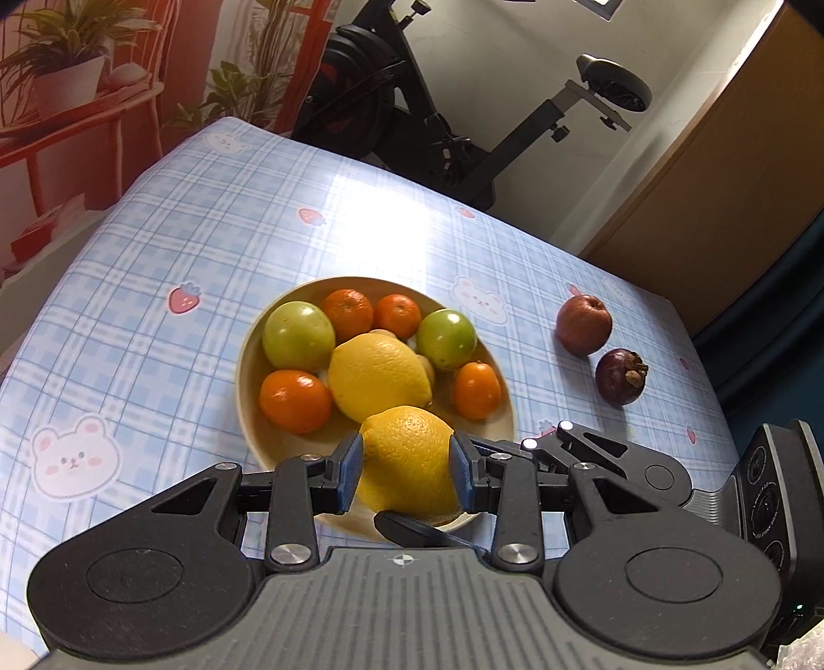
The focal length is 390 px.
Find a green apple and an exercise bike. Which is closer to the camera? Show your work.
Green apple: at (298, 336), depth ≈ 21.1 cm
Exercise bike: at (350, 115), depth ≈ 89.9 cm
Comparison: 21.1 < 89.9
Closer to the camera: green apple
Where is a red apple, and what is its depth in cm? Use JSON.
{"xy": [585, 322], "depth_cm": 33.8}
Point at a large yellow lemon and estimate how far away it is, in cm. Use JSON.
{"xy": [405, 478], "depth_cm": 13.4}
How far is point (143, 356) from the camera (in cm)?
18.8
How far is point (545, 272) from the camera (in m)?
0.428
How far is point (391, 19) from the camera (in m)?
0.698
